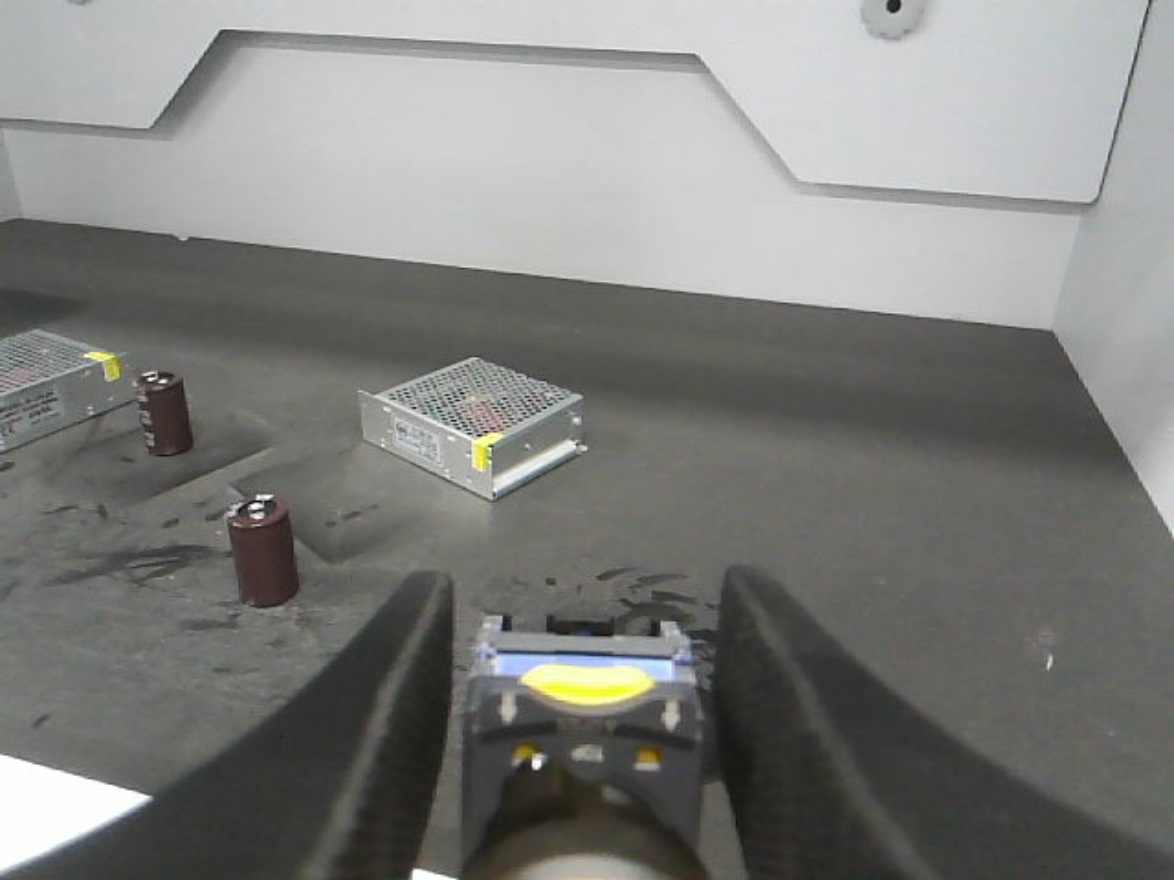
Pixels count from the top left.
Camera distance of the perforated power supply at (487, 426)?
about 59.0 centimeters
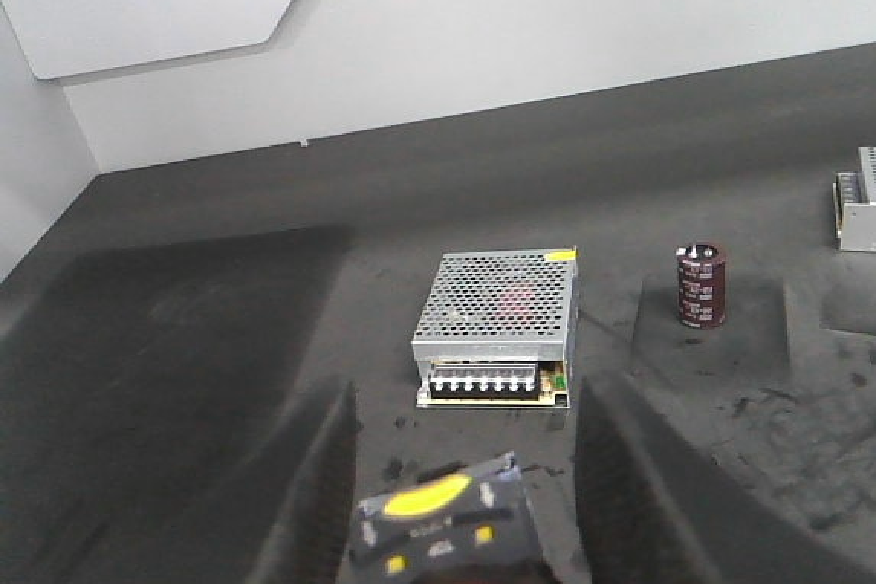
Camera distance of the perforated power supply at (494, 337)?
about 46.2 centimeters
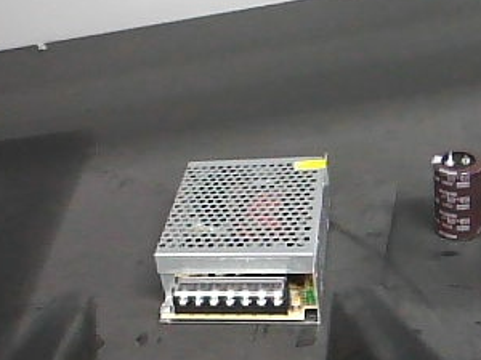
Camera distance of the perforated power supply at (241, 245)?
about 46.9 centimeters
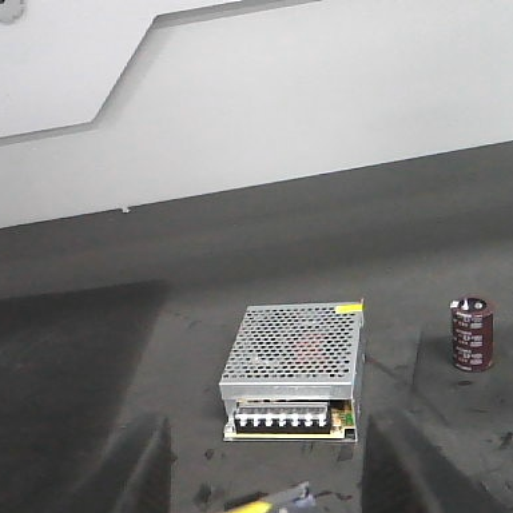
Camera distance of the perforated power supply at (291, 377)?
about 46.5 centimeters
